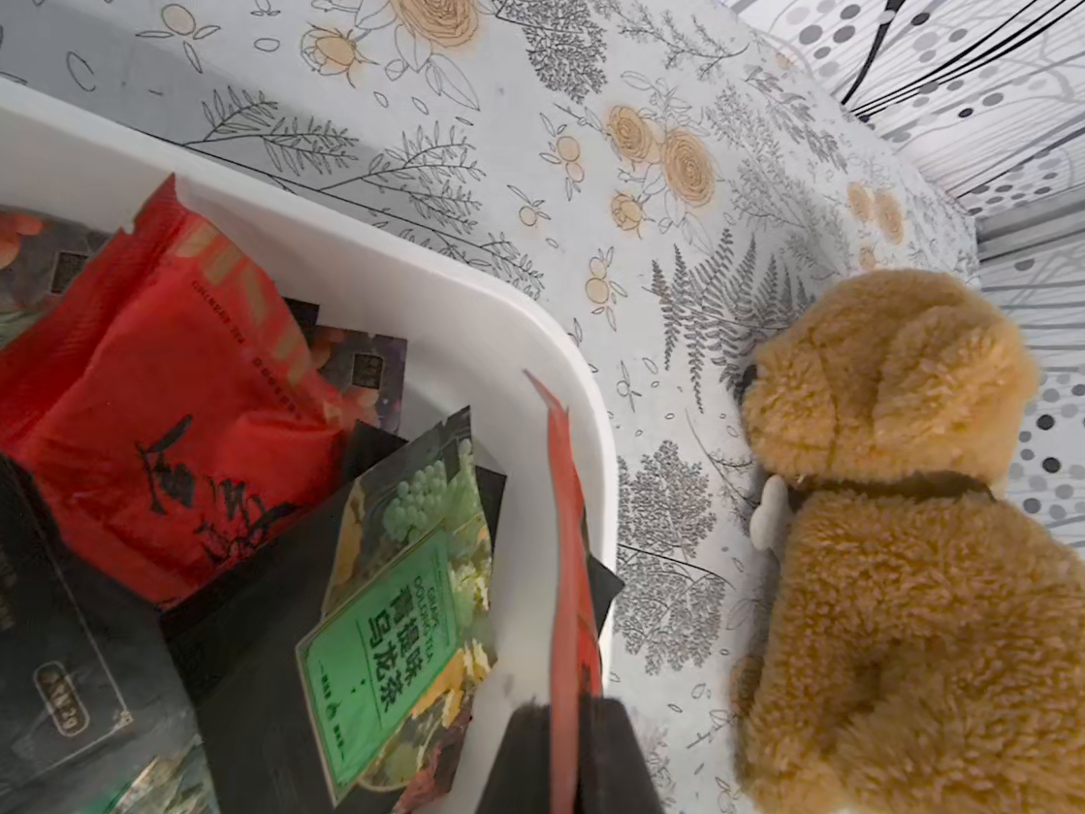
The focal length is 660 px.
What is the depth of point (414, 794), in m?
0.175
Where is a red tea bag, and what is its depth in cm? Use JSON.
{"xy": [161, 406], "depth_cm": 11.7}
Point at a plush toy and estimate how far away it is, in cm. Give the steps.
Pixel: (963, 704)
Opposite edges: (748, 792), (1060, 544)
Apparent span = √((1060 − 748)² + (792 − 544)²) = 399 px
Physical span ≈ 15.6 cm
Distance from the camera = focal length × physical span / apparent span = 660 × 15.6 / 399 = 25.8 cm
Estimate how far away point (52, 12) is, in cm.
17.9
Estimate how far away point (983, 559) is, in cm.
25.4
